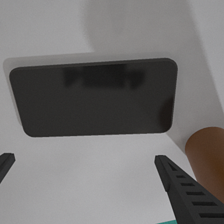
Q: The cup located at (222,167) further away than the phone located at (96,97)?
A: No.
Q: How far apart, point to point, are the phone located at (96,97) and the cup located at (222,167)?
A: 12.0 centimetres.
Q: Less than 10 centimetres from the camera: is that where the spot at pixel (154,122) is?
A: No.
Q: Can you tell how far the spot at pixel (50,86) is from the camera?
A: 17.2 centimetres.
